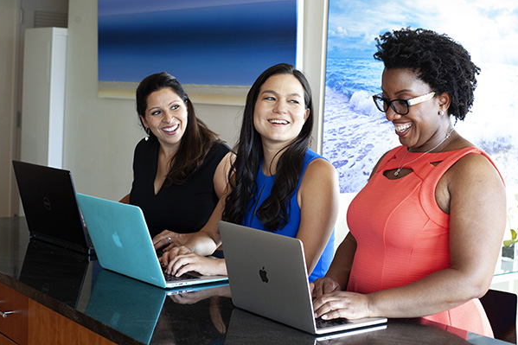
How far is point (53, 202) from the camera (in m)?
2.42
